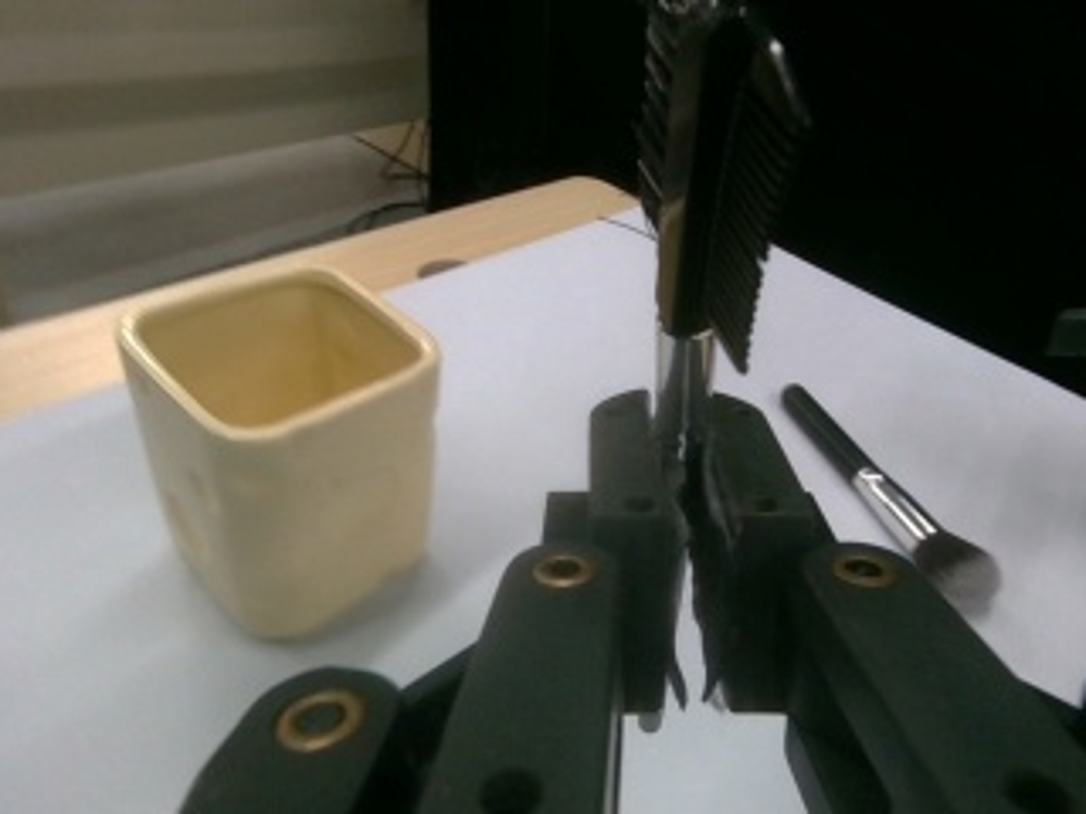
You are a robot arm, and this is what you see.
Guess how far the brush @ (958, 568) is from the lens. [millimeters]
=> About 343 millimeters.
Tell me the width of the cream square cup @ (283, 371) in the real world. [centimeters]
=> About 9.7 centimeters.
